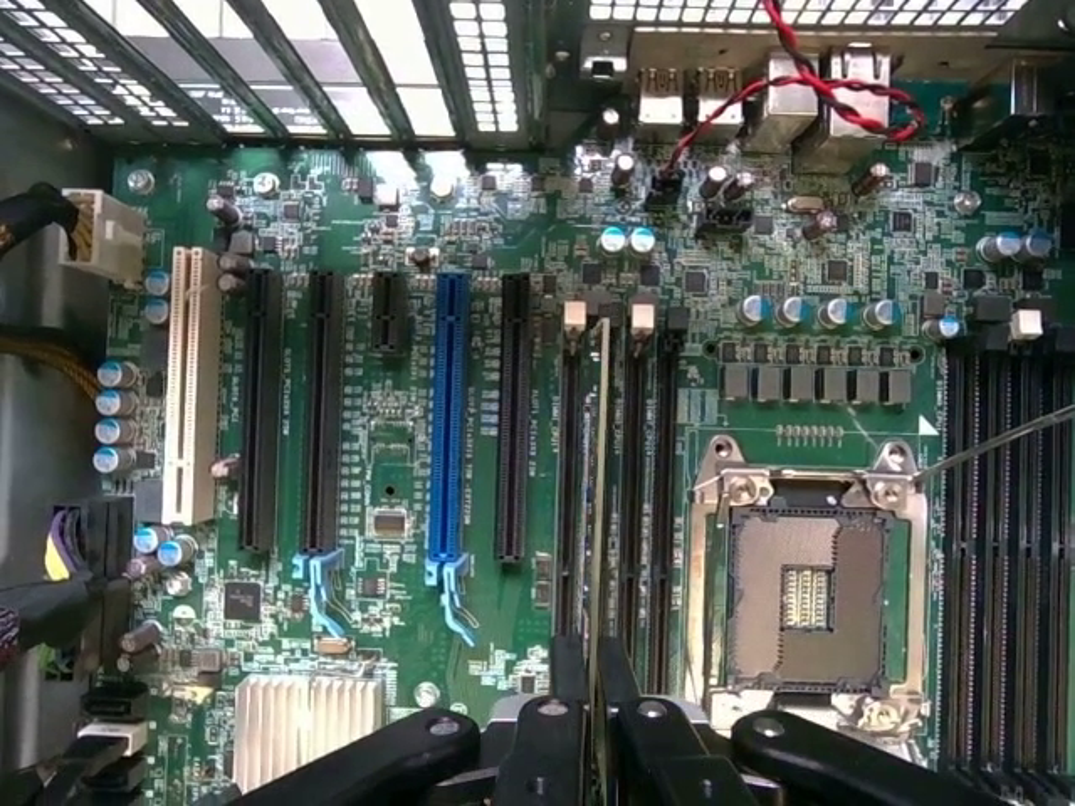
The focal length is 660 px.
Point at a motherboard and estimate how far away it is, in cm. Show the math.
Location: (445, 412)
Edge pixels: (98, 464), (1011, 425)
Span in the image = √((1011 − 98)² + (464 − 425)²) = 914 px
Actual span ≈ 29.1 cm
Depth = focal length × actual span ÷ span in the image = 660 × 29.1 ÷ 914 = 21.0 cm
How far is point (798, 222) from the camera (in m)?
0.21
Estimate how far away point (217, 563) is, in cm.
21.6
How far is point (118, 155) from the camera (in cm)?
21.8
